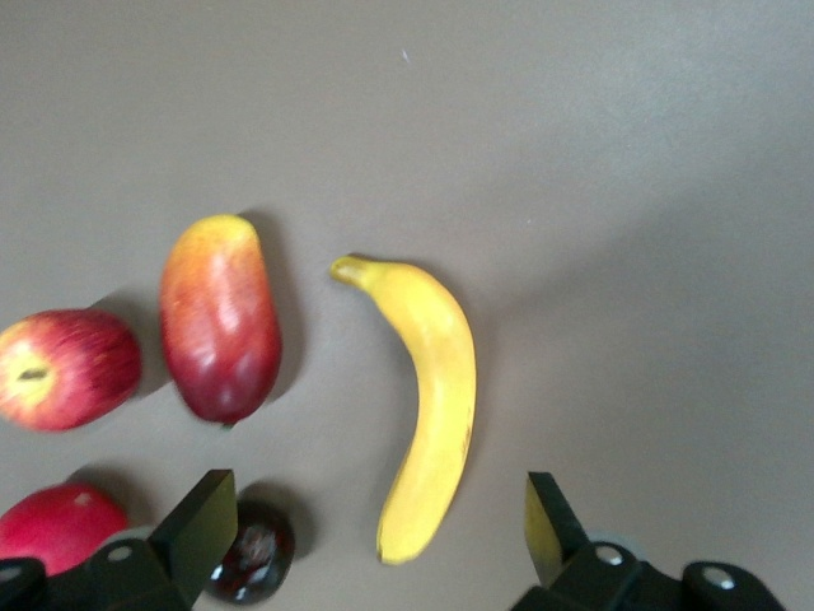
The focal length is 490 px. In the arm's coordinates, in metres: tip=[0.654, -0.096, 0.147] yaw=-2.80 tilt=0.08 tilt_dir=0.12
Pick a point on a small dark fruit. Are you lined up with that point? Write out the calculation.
Small dark fruit: pixel (249, 551)
Spot straight below the gripper: (414, 391)
Error right in the image ≈ -0.093 m
Error up in the image ≈ -0.084 m
Image right, in the arm's axes = (cos(yaw), sin(yaw)) = (cos(-2.80), sin(-2.80)) = (-0.942, -0.335)
Image up, in the arm's axes = (-sin(yaw), cos(yaw)) = (0.335, -0.942)
Move = error right × image right + error up × image up = -0.093 × (-0.942, -0.335) + (-0.084) × (0.335, -0.942) = (0.059, 0.110) m
Goal = tip + move = (0.654, -0.096) + (0.059, 0.110) = (0.713, 0.014) m
Distance to move = √(0.059² + 0.110²) = 0.125 m
Lined up (within 0.02 m)? 0.125 ≥ 0.02, so no
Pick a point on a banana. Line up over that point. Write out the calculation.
Banana: pixel (433, 382)
Spot straight below the gripper: (414, 391)
Error right in the image ≈ 0.013 m
Error up in the image ≈ 0.013 m
Image right, in the arm's axes = (cos(yaw), sin(yaw)) = (cos(-2.80), sin(-2.80)) = (-0.942, -0.335)
Image up, in the arm's axes = (-sin(yaw), cos(yaw)) = (0.335, -0.942)
Move = error right × image right + error up × image up = 0.013 × (-0.942, -0.335) + 0.013 × (0.335, -0.942) = (-0.008, -0.017) m
Goal = tip + move = (0.654, -0.096) + (-0.008, -0.017) = (0.646, -0.113) m
Distance to move = √((-0.008)² + (-0.017)²) = 0.019 m
Lined up before moving (within 0.02 m)? 0.019 < 0.02, so yes
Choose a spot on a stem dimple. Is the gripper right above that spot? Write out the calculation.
Stem dimple: pixel (33, 374)
Spot straight below the gripper: (414, 391)
Error right in the image ≈ -0.203 m
Error up in the image ≈ 0.024 m
Image right, in the arm's axes = (cos(yaw), sin(yaw)) = (cos(-2.80), sin(-2.80)) = (-0.942, -0.335)
Image up, in the arm's axes = (-sin(yaw), cos(yaw)) = (0.335, -0.942)
Move = error right × image right + error up × image up = -0.203 × (-0.942, -0.335) + 0.024 × (0.335, -0.942) = (0.199, 0.045) m
Goal = tip + move = (0.654, -0.096) + (0.199, 0.045) = (0.853, -0.051) m
Distance to move = √(0.199² + 0.045²) = 0.204 m
Lined up (within 0.02 m)? 0.204 ≥ 0.02, so no
